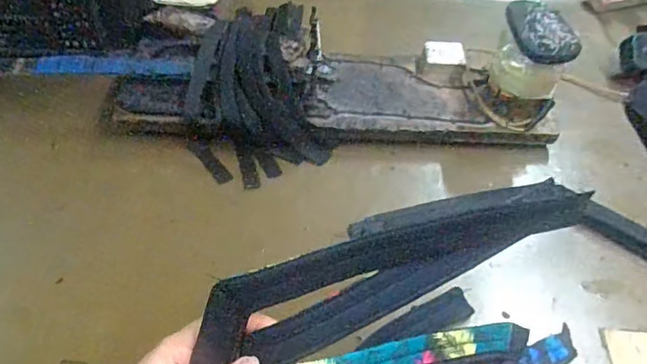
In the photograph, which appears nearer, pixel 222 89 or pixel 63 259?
pixel 63 259

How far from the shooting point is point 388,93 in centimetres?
62.8

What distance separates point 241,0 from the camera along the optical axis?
828mm

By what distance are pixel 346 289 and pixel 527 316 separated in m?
0.244

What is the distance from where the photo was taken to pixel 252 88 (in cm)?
57.6

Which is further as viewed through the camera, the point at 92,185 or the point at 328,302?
the point at 92,185

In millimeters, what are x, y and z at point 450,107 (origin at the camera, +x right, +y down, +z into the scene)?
(146, -87, 622)

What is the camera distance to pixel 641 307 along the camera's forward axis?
0.487 m

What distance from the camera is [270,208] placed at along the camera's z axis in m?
0.547

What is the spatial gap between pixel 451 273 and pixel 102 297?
319mm

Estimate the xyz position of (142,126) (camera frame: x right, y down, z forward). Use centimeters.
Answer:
(-20.7, -6.4, 56.4)

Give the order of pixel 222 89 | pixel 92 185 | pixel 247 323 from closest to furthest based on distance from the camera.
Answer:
pixel 247 323 < pixel 92 185 < pixel 222 89

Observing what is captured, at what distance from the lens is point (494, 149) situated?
1.978ft

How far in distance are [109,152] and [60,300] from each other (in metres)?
0.175

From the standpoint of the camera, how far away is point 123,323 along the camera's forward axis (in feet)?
1.458

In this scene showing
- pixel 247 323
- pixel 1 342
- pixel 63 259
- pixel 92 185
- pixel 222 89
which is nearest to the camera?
pixel 247 323

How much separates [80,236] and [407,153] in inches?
14.31

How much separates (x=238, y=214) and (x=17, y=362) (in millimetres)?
247

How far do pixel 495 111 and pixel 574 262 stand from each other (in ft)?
0.616

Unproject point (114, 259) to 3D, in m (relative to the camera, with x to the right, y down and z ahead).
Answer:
(-0.206, 0.077, 0.481)

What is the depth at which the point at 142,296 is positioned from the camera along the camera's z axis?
0.464m

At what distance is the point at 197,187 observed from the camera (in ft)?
1.803
